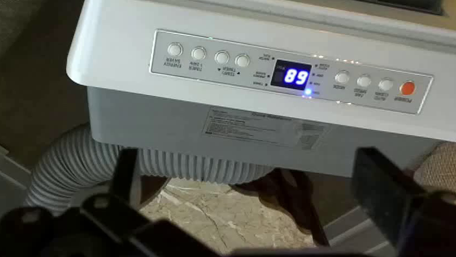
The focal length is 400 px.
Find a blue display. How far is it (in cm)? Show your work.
Pixel: (291, 73)
Endpoints: (274, 72), (308, 77)
Span in the image = √((308 − 274)² + (77 − 72)²) = 34 px
Physical span ≈ 3.9 cm
Distance from the camera = focal length × physical span / span in the image = 400 × 3.9 / 34 = 45.9 cm
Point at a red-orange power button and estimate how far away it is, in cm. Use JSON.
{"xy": [408, 86], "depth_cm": 45.0}
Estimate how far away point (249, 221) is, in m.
0.94
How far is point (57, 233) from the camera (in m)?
0.11
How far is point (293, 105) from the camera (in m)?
0.46
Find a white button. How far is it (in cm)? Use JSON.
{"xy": [223, 56], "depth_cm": 43.1}
